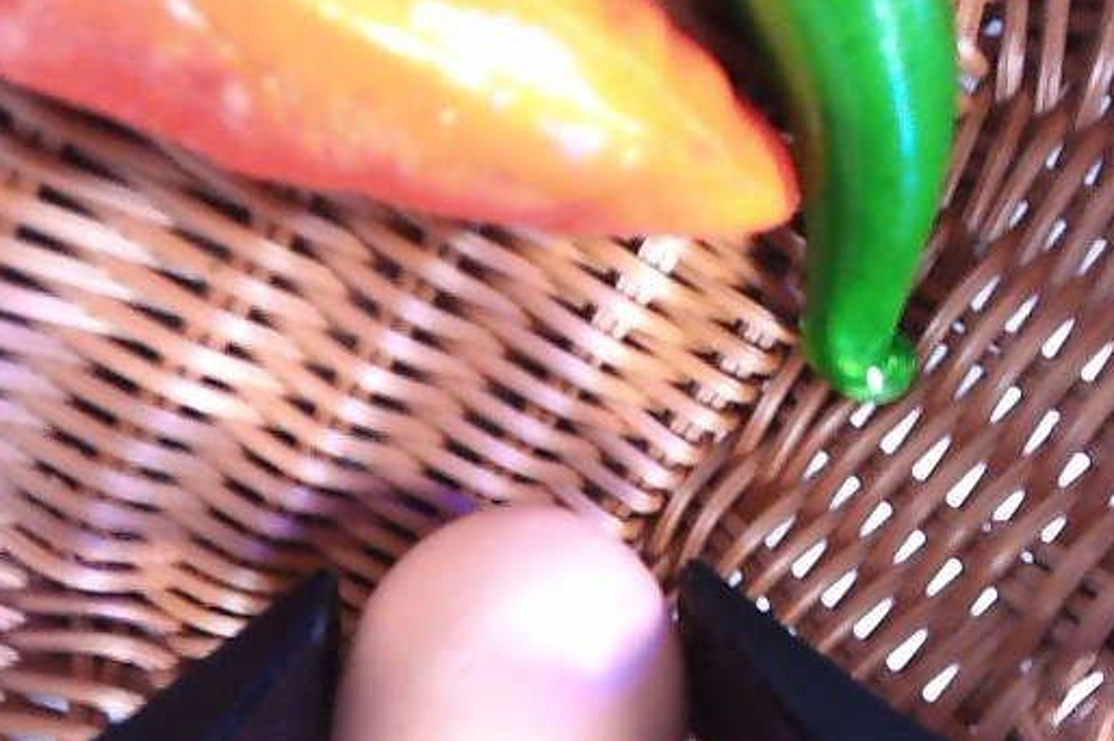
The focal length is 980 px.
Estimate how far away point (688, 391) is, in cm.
13.8
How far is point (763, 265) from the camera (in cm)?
12.9
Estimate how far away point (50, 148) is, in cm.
10.6
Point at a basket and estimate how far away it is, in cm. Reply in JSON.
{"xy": [131, 386], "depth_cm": 12.1}
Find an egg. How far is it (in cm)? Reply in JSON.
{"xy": [510, 735], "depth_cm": 9.4}
